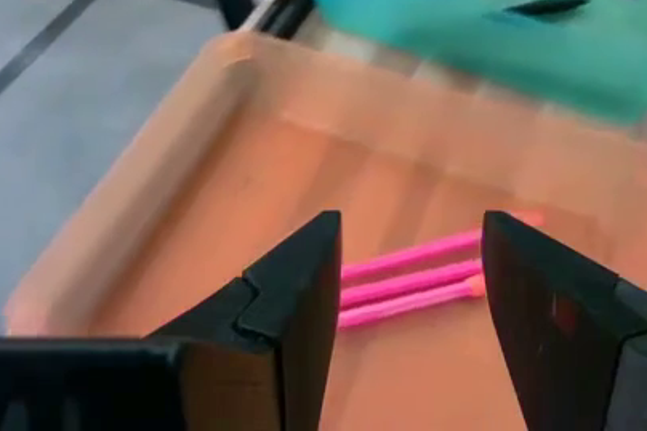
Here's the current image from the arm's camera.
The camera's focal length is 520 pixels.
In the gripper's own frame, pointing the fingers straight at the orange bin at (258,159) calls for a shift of 8.3 cm to the left and 6.2 cm down.
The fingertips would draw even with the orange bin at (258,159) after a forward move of 20.6 cm.
